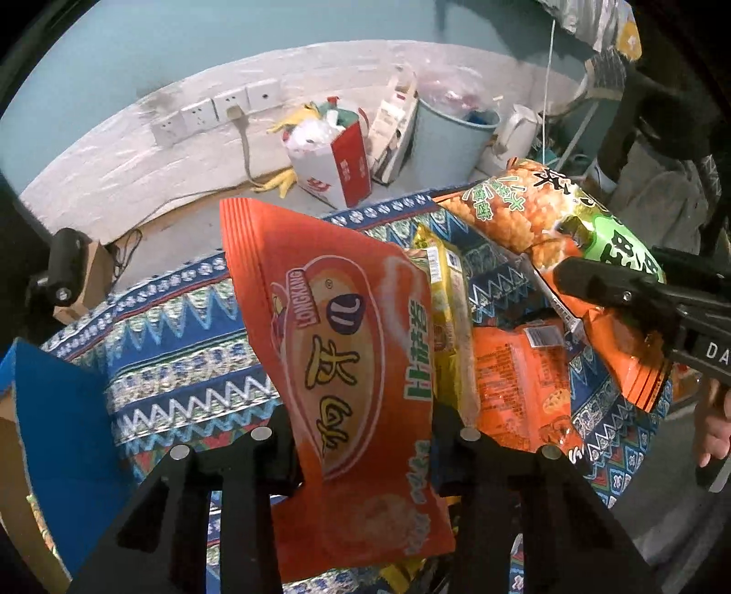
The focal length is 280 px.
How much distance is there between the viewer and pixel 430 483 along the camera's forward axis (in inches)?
3.00

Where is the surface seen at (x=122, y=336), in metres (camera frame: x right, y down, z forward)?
(-0.218, 0.025, 0.183)

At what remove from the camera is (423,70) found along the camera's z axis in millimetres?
506

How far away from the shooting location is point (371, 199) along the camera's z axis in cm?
76.1

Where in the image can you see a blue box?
(55, 434)

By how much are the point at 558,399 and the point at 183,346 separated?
28.9 cm

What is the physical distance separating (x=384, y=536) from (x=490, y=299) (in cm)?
23.5

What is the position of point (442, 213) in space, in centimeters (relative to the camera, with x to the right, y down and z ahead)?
(7.9, -9.6, 26.5)

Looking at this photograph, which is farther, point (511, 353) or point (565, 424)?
point (511, 353)

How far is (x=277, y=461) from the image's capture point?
0.071m

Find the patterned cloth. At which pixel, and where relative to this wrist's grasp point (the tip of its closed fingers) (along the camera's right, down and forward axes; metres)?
(183, 361), offset (-0.148, 0.009, 0.063)

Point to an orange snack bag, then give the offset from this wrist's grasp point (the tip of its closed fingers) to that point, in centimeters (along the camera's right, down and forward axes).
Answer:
(521,384), offset (11.3, 2.0, 4.2)

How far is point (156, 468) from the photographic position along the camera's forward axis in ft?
0.179

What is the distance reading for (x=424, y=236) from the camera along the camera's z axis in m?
0.229

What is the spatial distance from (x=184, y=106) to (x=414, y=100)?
578 millimetres

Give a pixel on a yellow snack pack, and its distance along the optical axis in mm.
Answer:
[446,320], 197 mm

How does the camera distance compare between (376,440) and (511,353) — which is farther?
(511,353)

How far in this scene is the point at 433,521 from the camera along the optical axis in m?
0.074

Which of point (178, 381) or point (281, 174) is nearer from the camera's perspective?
point (178, 381)

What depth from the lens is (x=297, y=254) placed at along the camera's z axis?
88mm

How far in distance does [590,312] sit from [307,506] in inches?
5.83

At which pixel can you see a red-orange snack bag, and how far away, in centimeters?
[347,361], 8.3 centimeters
